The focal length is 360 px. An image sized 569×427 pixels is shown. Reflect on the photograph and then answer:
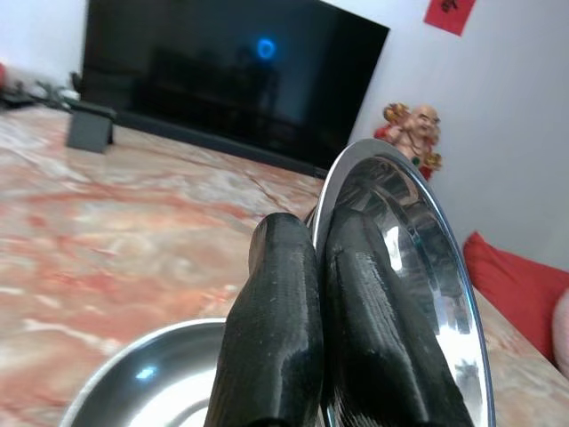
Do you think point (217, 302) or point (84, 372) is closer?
point (84, 372)

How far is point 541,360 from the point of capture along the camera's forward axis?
44.8 cm

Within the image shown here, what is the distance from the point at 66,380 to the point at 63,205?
264mm

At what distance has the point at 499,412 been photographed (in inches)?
13.17

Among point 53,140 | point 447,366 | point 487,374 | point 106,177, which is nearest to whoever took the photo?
point 447,366

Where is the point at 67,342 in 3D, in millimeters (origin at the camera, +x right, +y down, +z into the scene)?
(-161, 95, 260)

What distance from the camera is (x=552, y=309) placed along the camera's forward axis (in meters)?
0.89

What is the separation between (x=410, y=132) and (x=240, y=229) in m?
1.18

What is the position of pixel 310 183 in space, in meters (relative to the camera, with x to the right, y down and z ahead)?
(0.056, -0.068, 0.864)

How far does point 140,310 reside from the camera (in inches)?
12.26

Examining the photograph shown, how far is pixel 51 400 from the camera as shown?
21.9 cm

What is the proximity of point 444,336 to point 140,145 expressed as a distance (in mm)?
711

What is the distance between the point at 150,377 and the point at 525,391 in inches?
14.94

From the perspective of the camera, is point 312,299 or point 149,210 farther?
point 149,210

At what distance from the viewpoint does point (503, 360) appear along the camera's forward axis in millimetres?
419

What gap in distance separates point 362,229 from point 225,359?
0.147 feet

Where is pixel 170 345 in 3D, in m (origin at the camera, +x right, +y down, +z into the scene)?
(-0.082, 0.094, 0.251)

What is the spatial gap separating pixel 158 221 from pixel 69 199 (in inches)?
4.44

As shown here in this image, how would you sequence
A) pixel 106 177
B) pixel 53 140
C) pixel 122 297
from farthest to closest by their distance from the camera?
pixel 53 140 > pixel 106 177 > pixel 122 297

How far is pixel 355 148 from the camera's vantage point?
131 mm

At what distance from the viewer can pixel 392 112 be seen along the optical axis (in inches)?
58.65

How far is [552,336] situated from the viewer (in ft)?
2.74

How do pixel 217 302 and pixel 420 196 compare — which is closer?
pixel 420 196
